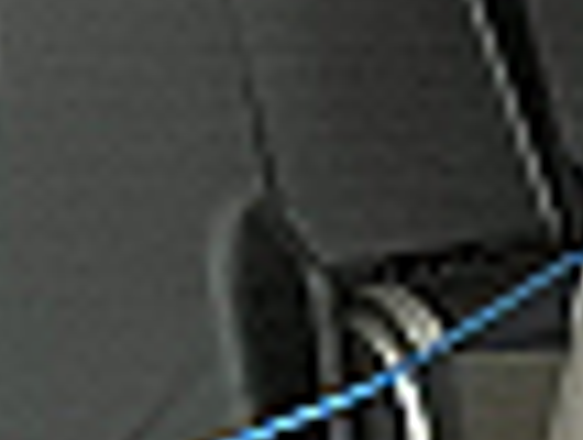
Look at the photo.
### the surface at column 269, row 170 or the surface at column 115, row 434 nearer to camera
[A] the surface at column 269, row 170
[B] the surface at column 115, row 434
[B] the surface at column 115, row 434

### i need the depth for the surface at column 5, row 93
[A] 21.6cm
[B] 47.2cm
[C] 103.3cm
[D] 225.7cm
[B] 47.2cm

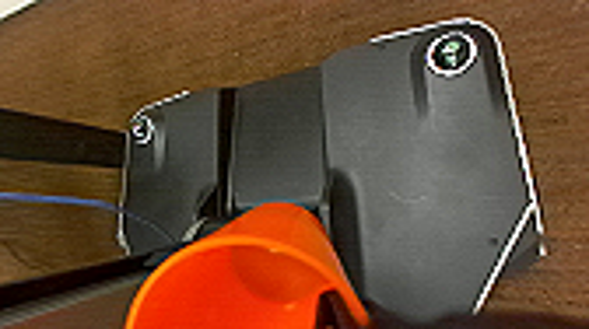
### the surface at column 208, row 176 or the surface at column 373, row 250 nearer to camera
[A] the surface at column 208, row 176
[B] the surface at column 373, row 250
[B] the surface at column 373, row 250

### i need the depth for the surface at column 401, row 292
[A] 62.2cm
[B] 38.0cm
[B] 38.0cm

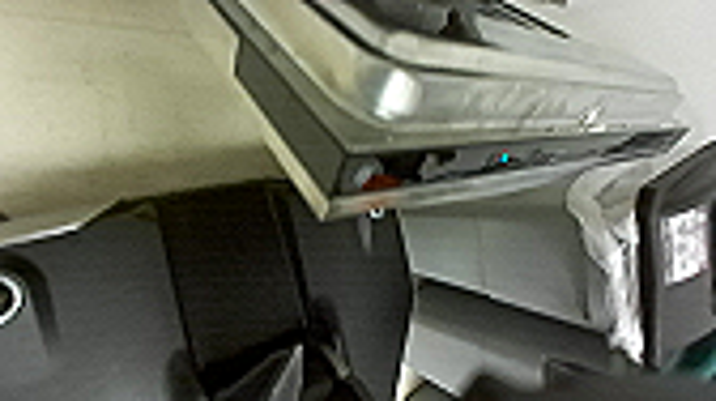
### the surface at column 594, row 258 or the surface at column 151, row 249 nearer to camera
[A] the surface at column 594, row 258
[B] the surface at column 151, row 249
[B] the surface at column 151, row 249

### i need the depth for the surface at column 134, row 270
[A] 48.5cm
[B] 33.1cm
[A] 48.5cm

